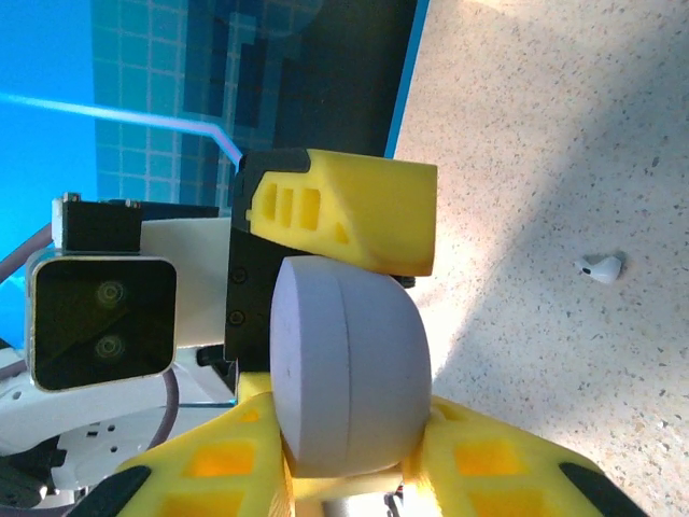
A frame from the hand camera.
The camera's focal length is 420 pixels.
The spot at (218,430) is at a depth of 2.9 inches.
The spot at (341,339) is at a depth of 2.8 inches.
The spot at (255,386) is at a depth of 5.2 inches.
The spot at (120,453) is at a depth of 14.0 inches.
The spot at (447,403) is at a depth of 3.4 inches.
